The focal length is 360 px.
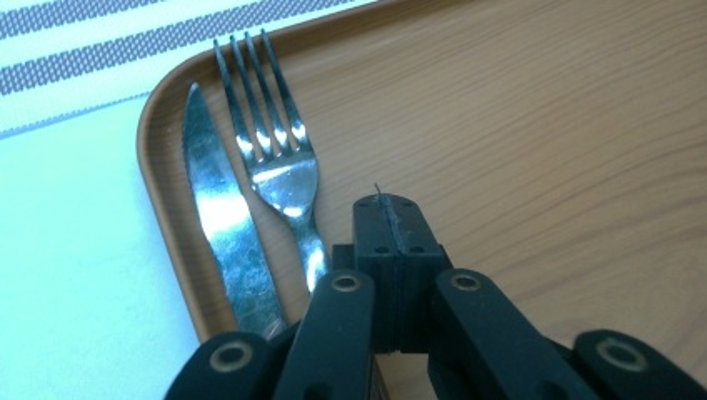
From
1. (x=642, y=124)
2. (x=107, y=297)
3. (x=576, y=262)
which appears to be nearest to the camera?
(x=107, y=297)

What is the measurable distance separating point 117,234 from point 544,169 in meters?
0.16

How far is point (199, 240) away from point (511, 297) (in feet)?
0.35

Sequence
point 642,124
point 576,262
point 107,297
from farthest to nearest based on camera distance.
point 642,124, point 576,262, point 107,297

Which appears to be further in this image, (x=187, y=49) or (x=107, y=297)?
(x=187, y=49)

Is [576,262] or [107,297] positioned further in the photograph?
[576,262]

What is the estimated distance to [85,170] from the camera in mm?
122

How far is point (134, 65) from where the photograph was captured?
13.4cm

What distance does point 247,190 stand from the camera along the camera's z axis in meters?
0.12

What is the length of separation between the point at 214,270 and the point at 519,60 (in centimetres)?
14.7

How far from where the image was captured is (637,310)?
13.2 cm

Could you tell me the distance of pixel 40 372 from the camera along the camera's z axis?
4.10 inches

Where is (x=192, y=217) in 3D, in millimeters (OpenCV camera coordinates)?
(-52, 6, 116)

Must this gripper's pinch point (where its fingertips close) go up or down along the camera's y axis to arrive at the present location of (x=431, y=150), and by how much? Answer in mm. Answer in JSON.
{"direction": "up", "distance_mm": 26}

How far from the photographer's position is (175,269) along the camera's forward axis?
107 mm

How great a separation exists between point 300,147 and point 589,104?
124mm

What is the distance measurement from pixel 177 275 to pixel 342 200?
57 mm

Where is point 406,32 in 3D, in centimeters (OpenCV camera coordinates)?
(2.2, -7.0, 15.0)

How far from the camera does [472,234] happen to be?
13.1 centimetres

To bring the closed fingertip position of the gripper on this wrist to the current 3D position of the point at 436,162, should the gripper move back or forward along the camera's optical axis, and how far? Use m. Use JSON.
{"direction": "forward", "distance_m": 0.023}

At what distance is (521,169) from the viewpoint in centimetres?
14.1

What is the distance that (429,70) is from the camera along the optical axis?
5.79 inches

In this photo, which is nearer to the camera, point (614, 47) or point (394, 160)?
point (394, 160)

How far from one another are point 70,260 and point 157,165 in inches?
1.59

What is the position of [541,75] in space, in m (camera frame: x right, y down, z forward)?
(0.080, -0.053, 0.154)

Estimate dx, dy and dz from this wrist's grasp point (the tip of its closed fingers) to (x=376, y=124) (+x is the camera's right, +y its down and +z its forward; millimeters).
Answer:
(-1, -36, 24)

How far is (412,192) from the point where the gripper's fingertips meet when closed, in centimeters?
2.4
